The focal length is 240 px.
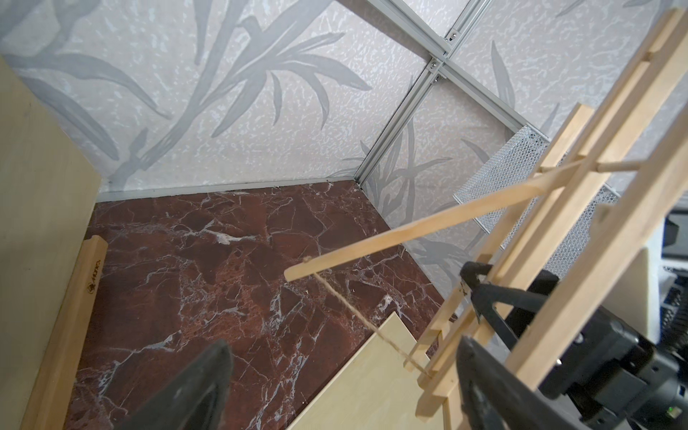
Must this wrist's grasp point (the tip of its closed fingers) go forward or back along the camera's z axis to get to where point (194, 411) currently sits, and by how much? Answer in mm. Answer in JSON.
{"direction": "back", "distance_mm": 20}

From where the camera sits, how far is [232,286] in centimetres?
36.7

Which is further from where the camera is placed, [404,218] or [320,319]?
[404,218]

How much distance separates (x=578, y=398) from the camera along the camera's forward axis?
0.169 m

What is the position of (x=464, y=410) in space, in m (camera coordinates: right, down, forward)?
(0.046, 0.070, 0.091)

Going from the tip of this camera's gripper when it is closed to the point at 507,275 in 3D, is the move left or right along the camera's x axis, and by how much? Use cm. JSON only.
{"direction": "right", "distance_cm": 13.0}

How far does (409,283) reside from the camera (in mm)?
584

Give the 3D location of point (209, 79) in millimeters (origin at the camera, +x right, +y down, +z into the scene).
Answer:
(-197, -186, 357)

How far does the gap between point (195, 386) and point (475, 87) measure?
0.671 metres

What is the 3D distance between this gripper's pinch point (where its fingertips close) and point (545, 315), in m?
0.141

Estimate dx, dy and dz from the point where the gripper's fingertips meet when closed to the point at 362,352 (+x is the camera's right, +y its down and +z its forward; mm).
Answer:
(33, 166, 307)

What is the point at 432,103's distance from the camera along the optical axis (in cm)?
64.6

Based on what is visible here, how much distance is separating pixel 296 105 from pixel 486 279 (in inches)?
16.93

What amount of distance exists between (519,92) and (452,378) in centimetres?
57.1

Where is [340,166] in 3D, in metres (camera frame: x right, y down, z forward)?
(-0.006, -0.135, 0.732)

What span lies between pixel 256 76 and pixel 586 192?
16.93 inches

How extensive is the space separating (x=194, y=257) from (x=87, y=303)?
0.436 ft

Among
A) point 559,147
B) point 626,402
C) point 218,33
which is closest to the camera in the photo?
point 626,402

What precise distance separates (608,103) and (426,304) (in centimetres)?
48.6

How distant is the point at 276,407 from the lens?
30.3 cm

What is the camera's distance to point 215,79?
0.361m

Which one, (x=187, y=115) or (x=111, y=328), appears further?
(x=187, y=115)

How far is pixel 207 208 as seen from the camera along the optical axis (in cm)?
43.0

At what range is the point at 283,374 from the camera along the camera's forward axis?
330mm

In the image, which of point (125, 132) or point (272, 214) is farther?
point (272, 214)

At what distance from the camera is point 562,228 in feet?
0.549

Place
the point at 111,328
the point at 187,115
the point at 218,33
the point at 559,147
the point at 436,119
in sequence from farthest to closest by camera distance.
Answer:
the point at 436,119 → the point at 187,115 → the point at 218,33 → the point at 111,328 → the point at 559,147
